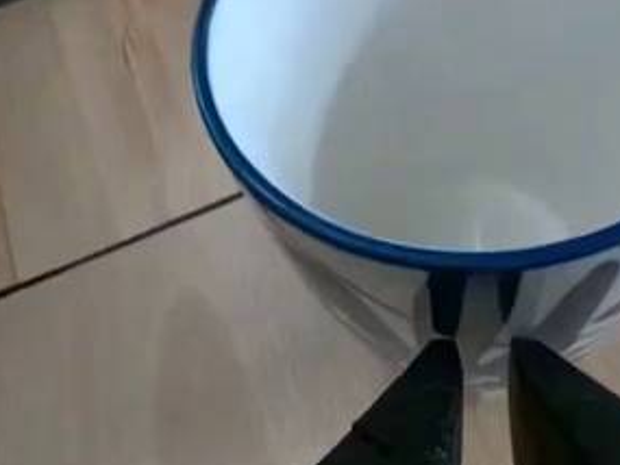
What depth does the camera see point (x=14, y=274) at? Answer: 29.1 cm
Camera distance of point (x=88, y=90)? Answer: 32.7 cm
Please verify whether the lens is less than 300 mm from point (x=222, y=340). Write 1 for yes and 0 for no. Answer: 1
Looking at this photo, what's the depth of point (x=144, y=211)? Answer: 29.2 cm
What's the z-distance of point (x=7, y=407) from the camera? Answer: 21.0 cm
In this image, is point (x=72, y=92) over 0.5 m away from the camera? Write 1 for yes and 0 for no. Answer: 0
